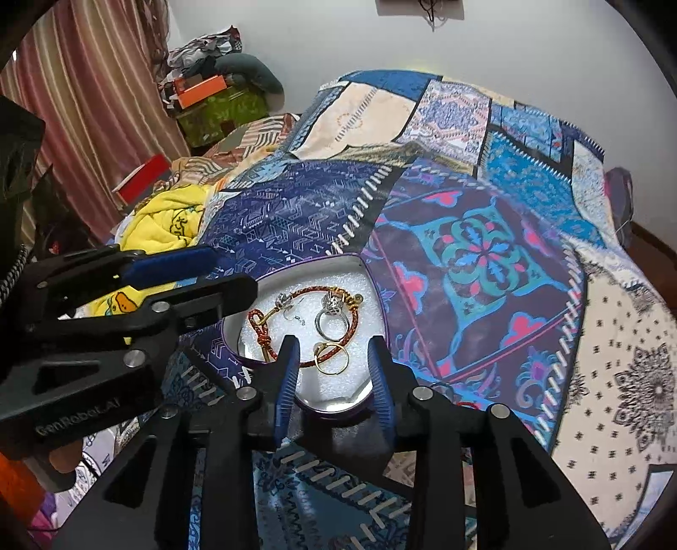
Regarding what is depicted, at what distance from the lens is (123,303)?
35.4 centimetres

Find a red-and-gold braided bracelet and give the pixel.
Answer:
(296, 292)

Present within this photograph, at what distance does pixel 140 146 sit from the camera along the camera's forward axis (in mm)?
1216

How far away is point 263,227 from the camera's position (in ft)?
0.772

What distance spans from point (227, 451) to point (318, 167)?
0.275 meters

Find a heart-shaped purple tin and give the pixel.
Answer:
(379, 292)

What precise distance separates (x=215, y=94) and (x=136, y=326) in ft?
5.220

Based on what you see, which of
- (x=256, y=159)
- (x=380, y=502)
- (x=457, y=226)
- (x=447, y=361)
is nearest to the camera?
(x=380, y=502)

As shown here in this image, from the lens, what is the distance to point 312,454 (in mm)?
127

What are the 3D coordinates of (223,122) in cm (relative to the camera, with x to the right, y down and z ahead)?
(-52.5, -78.0, 104.8)

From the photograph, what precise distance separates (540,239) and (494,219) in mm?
51

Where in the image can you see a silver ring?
[332,322]

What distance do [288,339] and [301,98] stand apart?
5.645 feet

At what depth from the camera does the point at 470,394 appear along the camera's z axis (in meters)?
0.139

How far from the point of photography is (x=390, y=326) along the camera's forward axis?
0.174 meters

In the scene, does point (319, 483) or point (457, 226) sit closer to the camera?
point (319, 483)

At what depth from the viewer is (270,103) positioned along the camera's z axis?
1468 millimetres

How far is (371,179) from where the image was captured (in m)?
0.235

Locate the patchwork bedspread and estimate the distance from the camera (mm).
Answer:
(466,237), 184 mm

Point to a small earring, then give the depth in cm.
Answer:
(296,317), 16.1 cm

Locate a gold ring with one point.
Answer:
[332, 360]

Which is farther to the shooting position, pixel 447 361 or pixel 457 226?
pixel 457 226

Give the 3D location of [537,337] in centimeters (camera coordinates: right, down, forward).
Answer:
(14.9, 4.1, 14.1)
